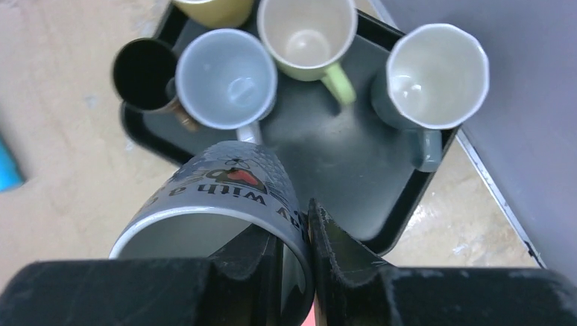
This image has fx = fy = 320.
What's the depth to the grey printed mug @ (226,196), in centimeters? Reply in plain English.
From the viewpoint of this photo, the grey printed mug @ (226,196) is 10.5 cm away.
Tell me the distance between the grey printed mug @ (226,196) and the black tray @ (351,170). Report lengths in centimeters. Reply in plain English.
The estimated distance from the black tray @ (351,170) to the grey printed mug @ (226,196) is 28.3 cm.
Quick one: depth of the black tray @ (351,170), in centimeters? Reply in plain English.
The black tray @ (351,170) sits 37.2 cm from the camera.
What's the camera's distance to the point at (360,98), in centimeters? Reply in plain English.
The camera sees the point at (360,98) at a depth of 36.8 cm.
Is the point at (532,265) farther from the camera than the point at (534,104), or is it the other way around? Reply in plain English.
Of the two, the point at (532,265) and the point at (534,104), the farther is the point at (532,265).
